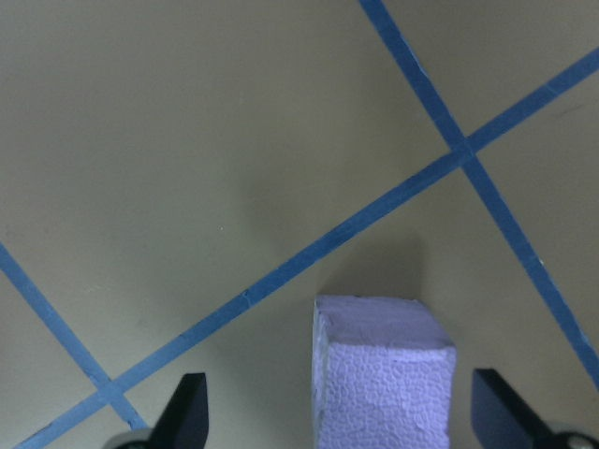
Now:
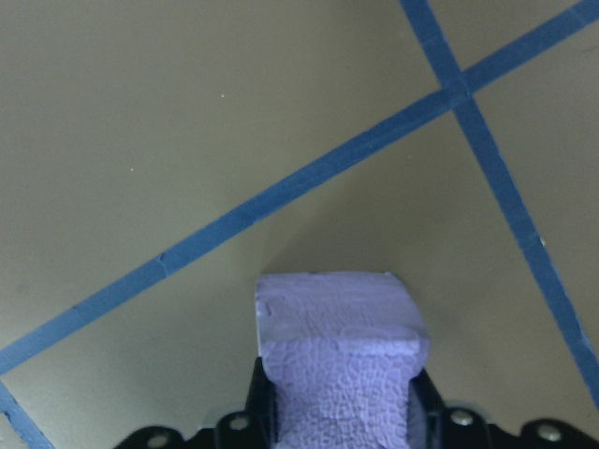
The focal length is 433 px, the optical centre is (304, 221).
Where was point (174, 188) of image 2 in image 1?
[253, 240]
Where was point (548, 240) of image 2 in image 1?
[546, 260]
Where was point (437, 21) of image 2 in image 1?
[444, 103]
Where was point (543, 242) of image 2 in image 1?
[542, 262]
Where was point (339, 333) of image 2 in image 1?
[388, 344]
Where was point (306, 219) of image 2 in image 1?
[354, 256]
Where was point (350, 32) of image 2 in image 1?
[379, 116]
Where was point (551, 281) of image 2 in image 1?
[551, 292]
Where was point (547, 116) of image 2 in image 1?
[535, 165]
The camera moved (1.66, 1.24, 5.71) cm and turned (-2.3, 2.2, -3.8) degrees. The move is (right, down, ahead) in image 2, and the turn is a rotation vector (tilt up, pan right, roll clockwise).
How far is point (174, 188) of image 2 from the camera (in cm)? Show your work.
Same point in image 1: (253, 240)
Lens distortion: small
Corrected for the turn = (253, 240) rotated by (2.3, -2.2, 3.8) degrees = (236, 219)
Shift in x = 236 − 174 = 62 px
Pixels from centre = 236 − 304 = -68 px
Depth = (focal length × move right − pixels from centre × move ahead) / shift = (433 × 1.66 − (-68) × 5.71) / 62 = (718.78 − (-388.28)) / 62 = 1107.06 / 62 = 17.9 cm
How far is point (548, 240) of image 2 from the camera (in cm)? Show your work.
Same point in image 1: (546, 260)
Lens distortion: small
Corrected for the turn = (546, 260) rotated by (2.3, -2.2, 3.8) degrees = (521, 257)
Shift in x = 521 − 548 = -27 px
Pixels from centre = 521 − 304 = 217 px
Depth = (focal length × move right − pixels from centre × move ahead) / shift = (433 × 1.66 − 217 × 5.71) / (-27) = (718.78 − 1239.07) / (-27) = -520.29 / (-27) = 19.3 cm
